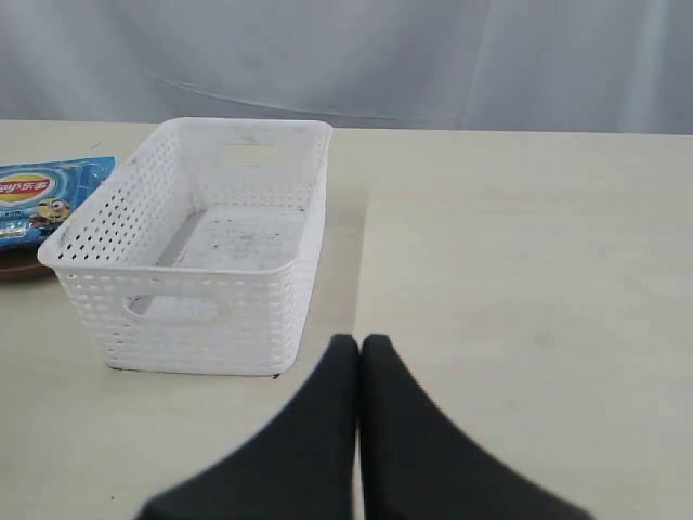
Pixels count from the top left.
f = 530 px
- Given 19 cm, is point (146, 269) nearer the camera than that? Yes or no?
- no
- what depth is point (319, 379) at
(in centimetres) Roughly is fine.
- approx. 9 cm
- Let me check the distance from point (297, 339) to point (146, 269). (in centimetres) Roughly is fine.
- approx. 11 cm
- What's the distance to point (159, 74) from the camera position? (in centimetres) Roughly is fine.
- approx. 101 cm
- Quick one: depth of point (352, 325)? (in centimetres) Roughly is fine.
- approx. 39 cm
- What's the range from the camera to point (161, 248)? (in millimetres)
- approx. 448 mm
